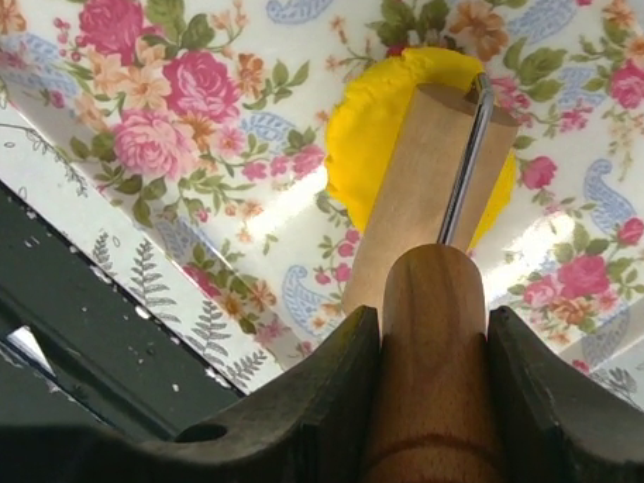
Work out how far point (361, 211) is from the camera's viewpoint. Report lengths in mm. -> 250
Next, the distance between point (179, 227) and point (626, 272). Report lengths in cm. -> 20.8
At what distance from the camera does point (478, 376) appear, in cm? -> 11.5
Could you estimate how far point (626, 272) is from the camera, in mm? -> 271
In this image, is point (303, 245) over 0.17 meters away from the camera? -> Yes.
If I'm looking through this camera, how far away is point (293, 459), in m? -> 0.059
